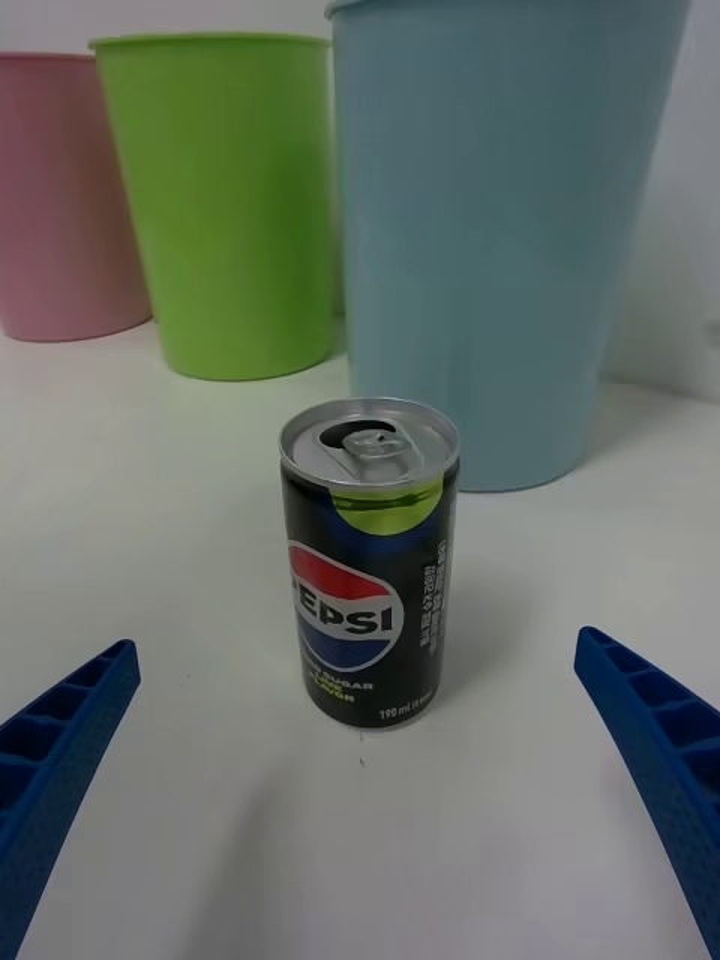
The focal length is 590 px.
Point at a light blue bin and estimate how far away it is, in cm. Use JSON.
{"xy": [495, 225], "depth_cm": 24.9}
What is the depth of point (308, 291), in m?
0.446
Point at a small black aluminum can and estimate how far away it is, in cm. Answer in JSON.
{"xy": [369, 558], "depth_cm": 16.3}
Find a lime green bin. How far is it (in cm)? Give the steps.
Position in the image: (224, 203)
Opposite edges: (130, 209), (332, 203)
Apparent span = √((332 − 130)² + (209 − 203)²) = 202 px
Actual span ≈ 14.6 cm
Depth = focal length × actual span ÷ apparent span = 590 × 14.6 ÷ 202 = 42.6 cm
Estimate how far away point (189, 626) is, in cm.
24.8
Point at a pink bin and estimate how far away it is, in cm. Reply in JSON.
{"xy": [60, 197], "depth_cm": 48.7}
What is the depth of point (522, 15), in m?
0.204
